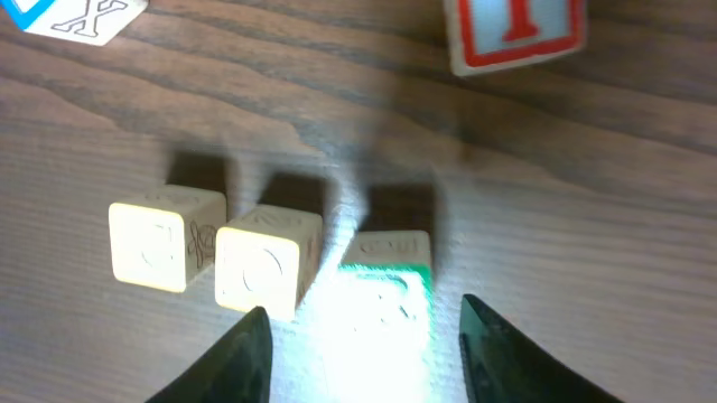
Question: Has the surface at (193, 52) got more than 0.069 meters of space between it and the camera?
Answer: Yep.

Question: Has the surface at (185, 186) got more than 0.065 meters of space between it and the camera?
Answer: Yep.

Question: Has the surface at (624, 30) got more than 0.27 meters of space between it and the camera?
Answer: Nope.

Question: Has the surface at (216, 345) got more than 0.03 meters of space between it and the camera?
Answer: Yep.

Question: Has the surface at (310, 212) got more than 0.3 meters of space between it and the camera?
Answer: Nope.

